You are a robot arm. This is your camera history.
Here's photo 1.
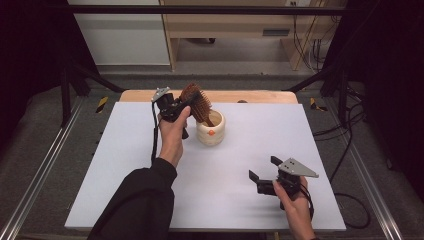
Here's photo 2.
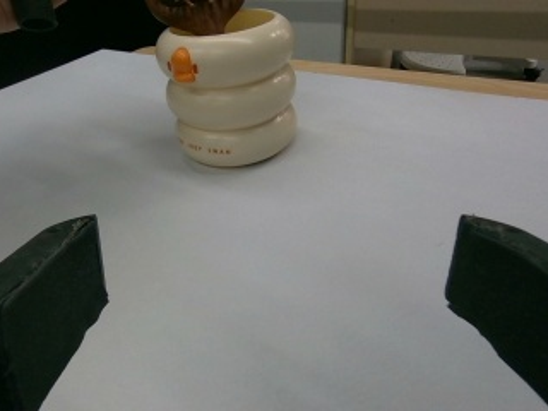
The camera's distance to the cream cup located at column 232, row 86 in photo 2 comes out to 25.6 cm.
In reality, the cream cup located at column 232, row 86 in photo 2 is 9.8 cm wide.
